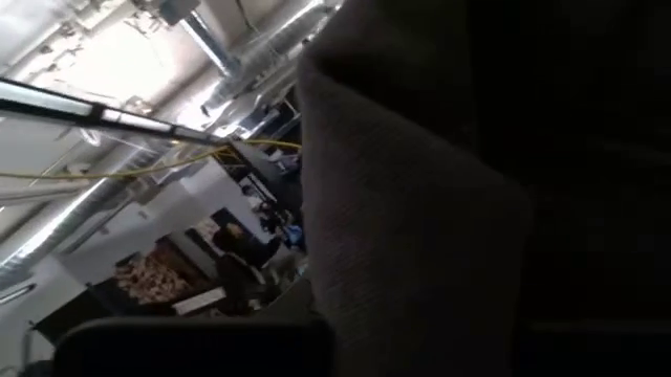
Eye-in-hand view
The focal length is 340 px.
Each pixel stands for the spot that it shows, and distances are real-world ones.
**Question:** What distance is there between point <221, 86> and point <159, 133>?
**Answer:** ~1.38 m

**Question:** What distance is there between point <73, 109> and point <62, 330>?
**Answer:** ~2.14 m

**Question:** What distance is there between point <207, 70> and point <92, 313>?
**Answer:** ~2.64 m

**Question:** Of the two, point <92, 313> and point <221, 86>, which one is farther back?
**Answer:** point <221, 86>

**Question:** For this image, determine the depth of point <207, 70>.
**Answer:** ~3.78 m

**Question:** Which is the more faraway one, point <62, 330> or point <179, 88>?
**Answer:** point <179, 88>

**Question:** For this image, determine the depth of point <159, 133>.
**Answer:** ~2.72 m

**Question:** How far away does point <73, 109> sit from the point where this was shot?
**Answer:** ~1.74 m

